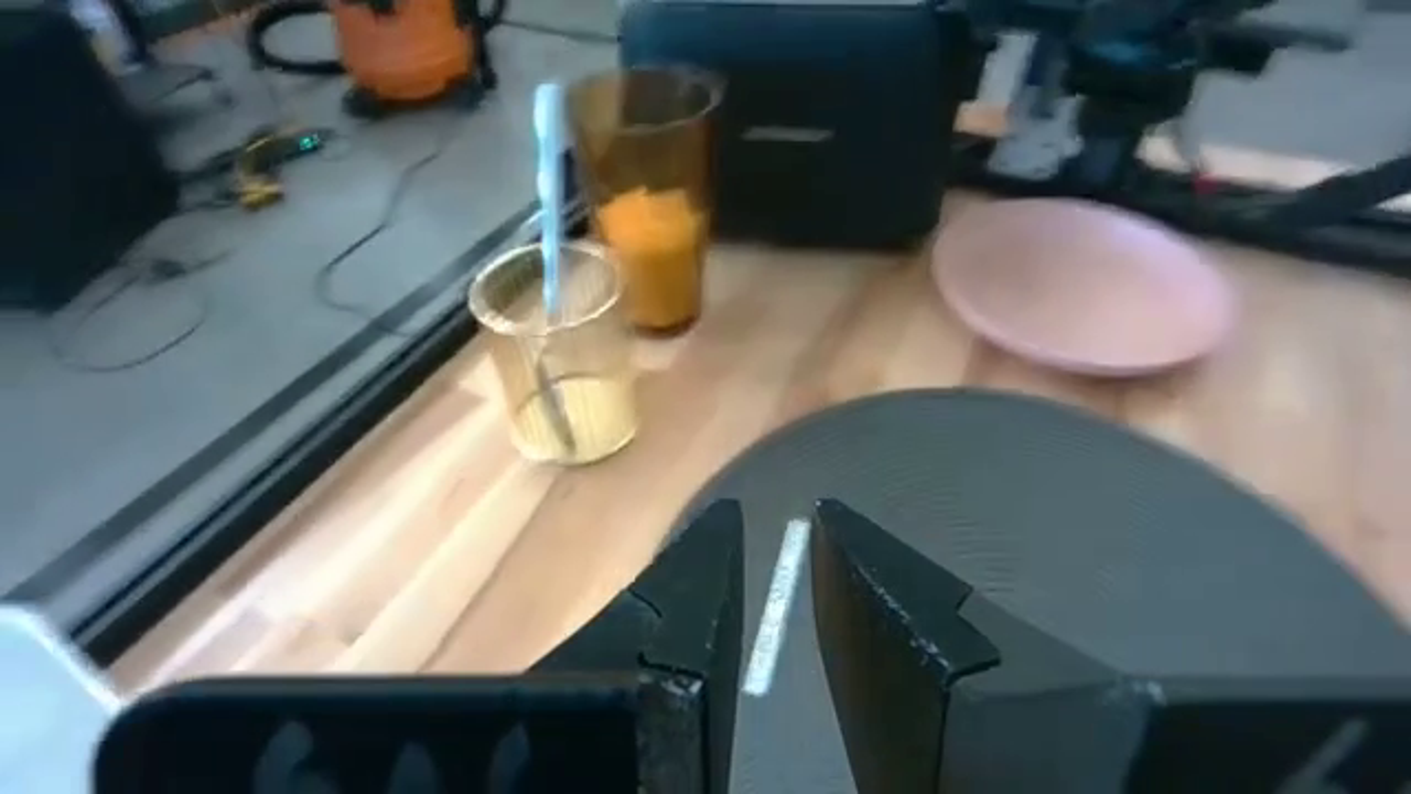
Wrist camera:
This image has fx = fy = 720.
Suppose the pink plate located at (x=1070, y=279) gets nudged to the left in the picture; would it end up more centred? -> yes
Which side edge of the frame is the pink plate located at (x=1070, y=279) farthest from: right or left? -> left
